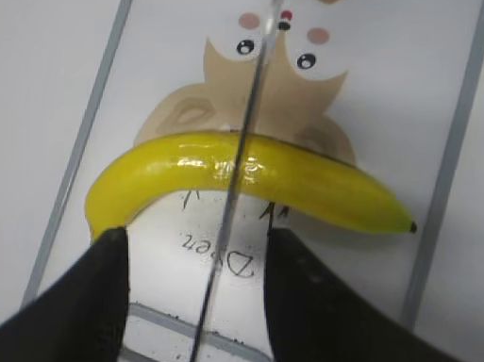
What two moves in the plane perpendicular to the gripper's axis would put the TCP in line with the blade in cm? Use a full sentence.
To center the blade on the tool axis, the gripper moves 4.7 centimetres right and 2.7 centimetres up.
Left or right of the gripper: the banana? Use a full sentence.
With the gripper as reference, the banana sits to the right.
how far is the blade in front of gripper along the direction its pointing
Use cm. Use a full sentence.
The along-axis distance from the fingertips to the blade works out to 18.9 centimetres.
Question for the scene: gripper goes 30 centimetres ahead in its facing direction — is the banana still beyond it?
No.
